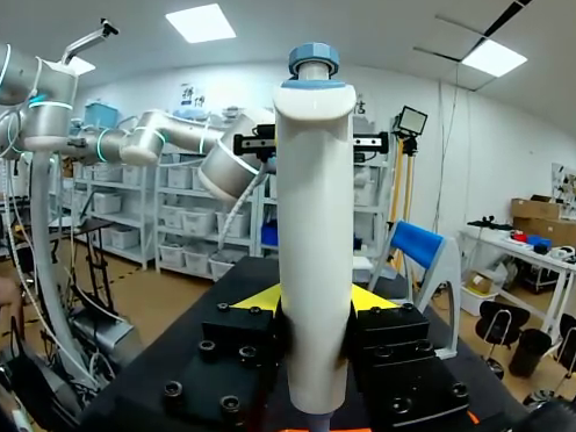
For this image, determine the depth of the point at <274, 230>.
2.25 m.

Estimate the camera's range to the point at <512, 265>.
2.09 m.

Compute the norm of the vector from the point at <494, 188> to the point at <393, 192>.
1.75 m.

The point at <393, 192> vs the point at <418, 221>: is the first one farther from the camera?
No.

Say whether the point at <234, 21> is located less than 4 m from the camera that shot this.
Yes.

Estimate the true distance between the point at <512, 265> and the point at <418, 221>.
1.53 m.

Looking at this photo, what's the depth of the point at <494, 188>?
2.38 m.

